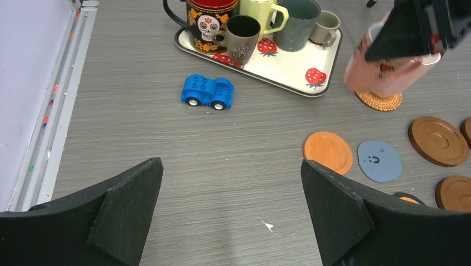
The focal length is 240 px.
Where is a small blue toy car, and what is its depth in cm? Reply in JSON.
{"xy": [208, 92], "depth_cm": 43.7}
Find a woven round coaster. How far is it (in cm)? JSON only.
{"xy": [385, 105], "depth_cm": 50.3}
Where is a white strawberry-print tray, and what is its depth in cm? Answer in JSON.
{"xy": [296, 71], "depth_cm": 53.1}
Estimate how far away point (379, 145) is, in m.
0.454
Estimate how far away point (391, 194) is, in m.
0.409
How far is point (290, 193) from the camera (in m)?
0.393
